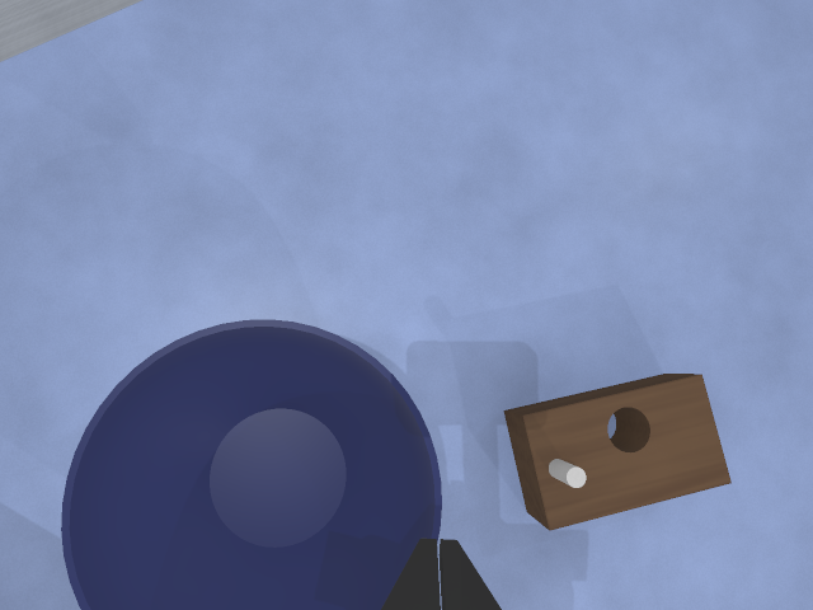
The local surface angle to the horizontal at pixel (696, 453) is 0°.
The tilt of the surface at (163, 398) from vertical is 32°.
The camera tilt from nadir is 9°.
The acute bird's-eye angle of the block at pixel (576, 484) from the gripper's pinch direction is 14°.
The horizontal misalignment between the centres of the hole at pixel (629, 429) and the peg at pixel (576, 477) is 4 cm.
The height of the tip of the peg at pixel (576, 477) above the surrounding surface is 2 cm.
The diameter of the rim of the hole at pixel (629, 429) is 2 cm.
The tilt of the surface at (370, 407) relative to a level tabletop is 55°.
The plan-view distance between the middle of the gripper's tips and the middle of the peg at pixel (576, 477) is 6 cm.
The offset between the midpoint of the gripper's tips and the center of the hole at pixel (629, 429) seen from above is 10 cm.
